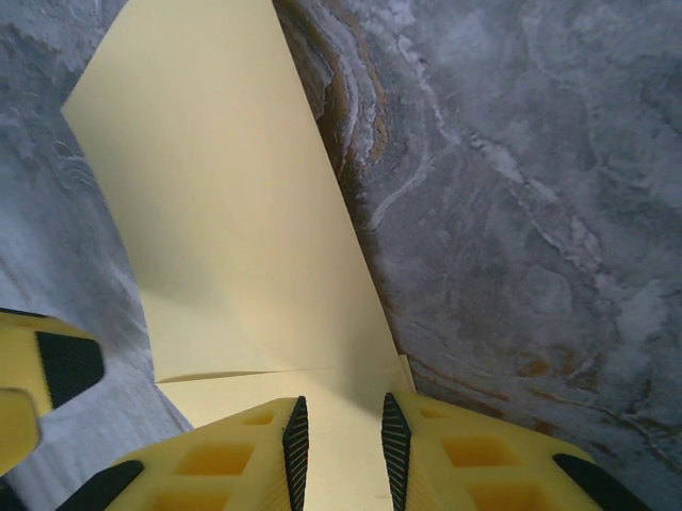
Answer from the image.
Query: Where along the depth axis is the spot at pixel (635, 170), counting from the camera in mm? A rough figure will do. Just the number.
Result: 61
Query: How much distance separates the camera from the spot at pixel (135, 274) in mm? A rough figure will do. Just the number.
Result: 151
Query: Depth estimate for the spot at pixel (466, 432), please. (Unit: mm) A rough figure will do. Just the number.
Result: 71
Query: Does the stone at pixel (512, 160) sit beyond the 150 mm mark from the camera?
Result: No
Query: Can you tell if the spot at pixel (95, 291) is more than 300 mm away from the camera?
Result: No
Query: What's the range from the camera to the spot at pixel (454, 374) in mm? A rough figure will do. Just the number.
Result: 84
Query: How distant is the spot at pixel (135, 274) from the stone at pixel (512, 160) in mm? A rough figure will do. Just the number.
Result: 133
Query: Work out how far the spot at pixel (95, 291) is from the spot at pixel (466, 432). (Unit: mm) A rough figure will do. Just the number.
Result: 162
